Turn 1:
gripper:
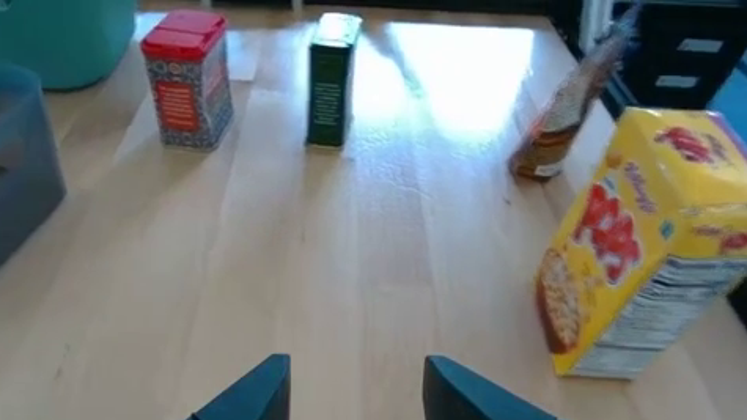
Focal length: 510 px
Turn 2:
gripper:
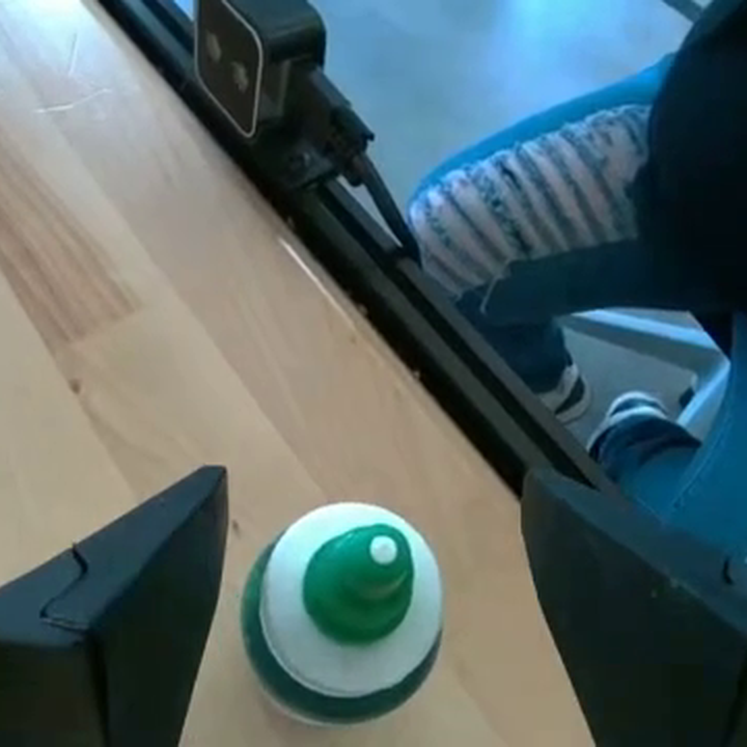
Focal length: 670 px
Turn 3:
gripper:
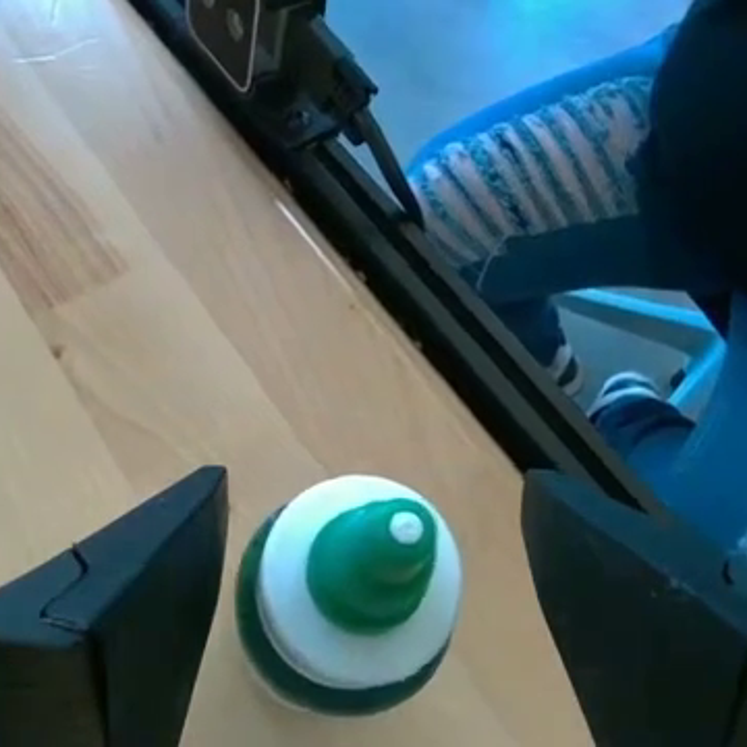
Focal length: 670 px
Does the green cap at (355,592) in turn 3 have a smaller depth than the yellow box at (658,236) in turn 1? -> yes
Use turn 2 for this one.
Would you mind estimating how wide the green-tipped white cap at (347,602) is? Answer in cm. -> ~1.6cm
